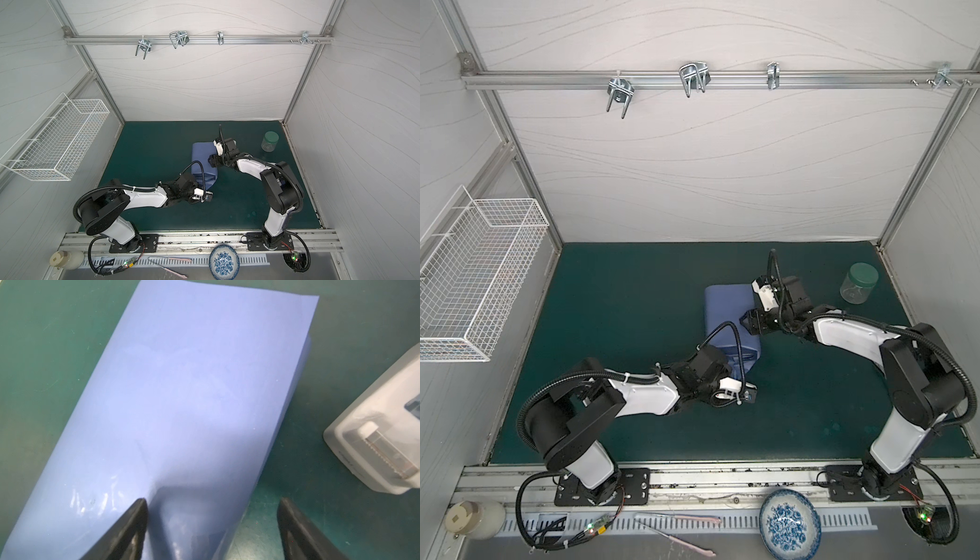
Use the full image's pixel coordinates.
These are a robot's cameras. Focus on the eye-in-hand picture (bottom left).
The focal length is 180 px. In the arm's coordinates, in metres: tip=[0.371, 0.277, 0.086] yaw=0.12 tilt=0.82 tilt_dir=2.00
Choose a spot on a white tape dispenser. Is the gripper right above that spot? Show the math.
White tape dispenser: pixel (401, 431)
Going straight down, the gripper lands at: (207, 507)
Error right in the picture ~ 0.107 m
Error up in the picture ~ 0.035 m
Picture right, in the arm's axes = (cos(yaw), sin(yaw)) = (cos(0.12), sin(0.12)) = (0.993, 0.120)
Picture up, in the arm's axes = (-sin(yaw), cos(yaw)) = (-0.120, 0.993)
Move = error right * picture right + error up * picture up = 0.107 * (0.993, 0.120) + 0.035 * (-0.120, 0.993) = (0.102, 0.048) m
Goal = tip + move = (0.371, 0.277) + (0.102, 0.048) = (0.473, 0.325) m
Distance to move = sqrt(0.102**2 + 0.048**2) = 0.113 m
Lined up (within 0.02 m)? 0.113 >= 0.02, so no
